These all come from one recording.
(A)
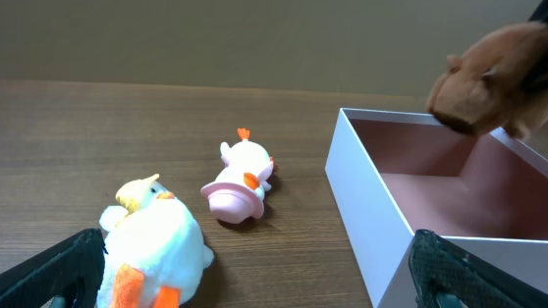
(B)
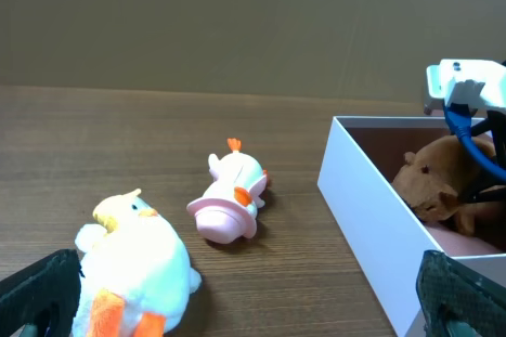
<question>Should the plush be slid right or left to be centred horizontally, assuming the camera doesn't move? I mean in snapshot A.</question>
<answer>left</answer>
